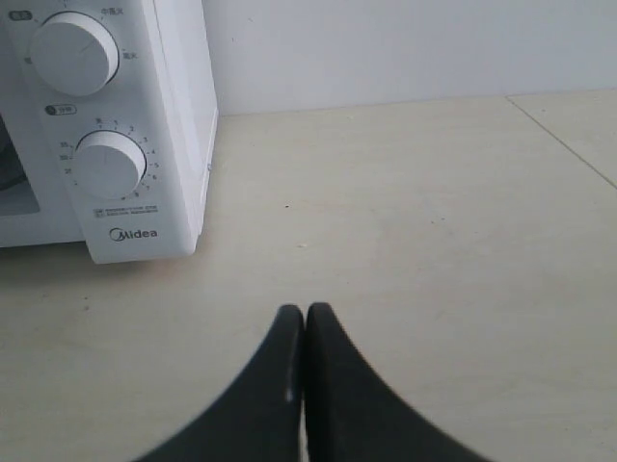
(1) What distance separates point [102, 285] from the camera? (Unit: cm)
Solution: 39.4 cm or so.
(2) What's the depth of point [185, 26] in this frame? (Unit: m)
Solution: Estimated at 0.419 m.
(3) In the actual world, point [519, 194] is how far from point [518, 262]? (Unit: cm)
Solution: It's about 11.0 cm.
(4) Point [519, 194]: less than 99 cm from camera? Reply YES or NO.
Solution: YES
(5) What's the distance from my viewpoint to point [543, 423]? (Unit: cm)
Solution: Depth: 28.0 cm.
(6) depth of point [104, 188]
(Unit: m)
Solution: The depth is 0.329 m.
